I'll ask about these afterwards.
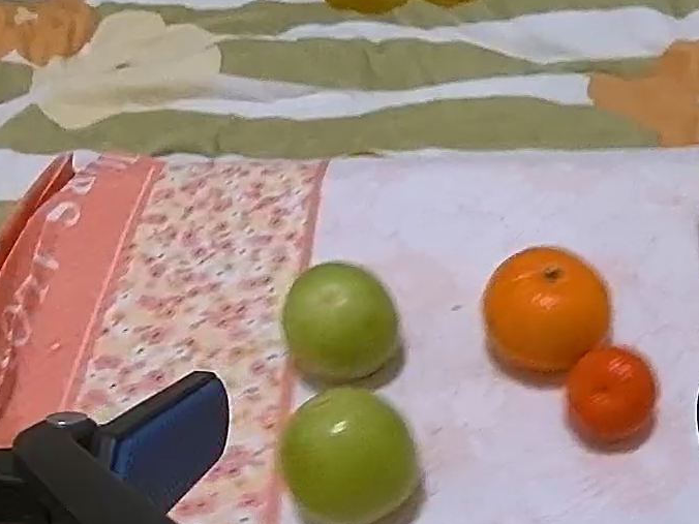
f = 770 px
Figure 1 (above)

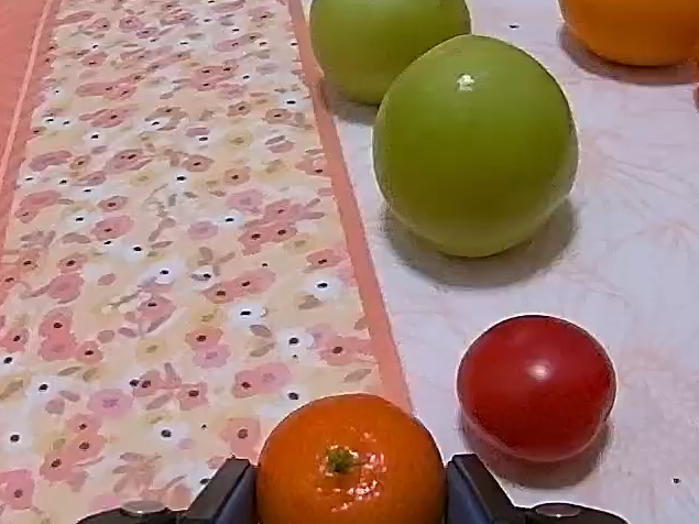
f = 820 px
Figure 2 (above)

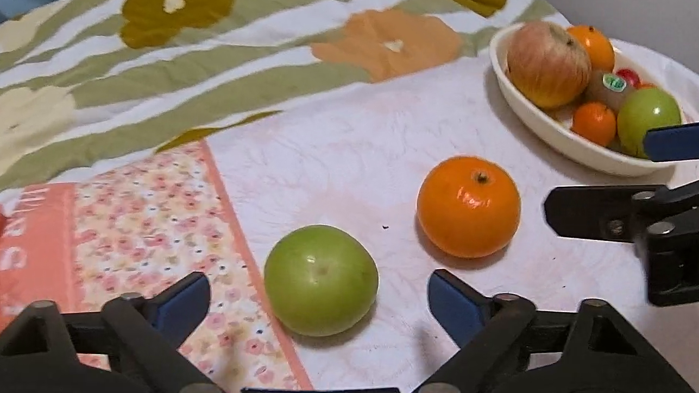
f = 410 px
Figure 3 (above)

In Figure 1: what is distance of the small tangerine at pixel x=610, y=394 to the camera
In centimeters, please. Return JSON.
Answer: {"answer_cm": 30.2}
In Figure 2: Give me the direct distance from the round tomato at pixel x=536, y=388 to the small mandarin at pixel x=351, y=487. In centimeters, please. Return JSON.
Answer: {"answer_cm": 4.6}
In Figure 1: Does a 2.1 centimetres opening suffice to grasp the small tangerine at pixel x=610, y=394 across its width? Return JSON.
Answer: {"answer": false}
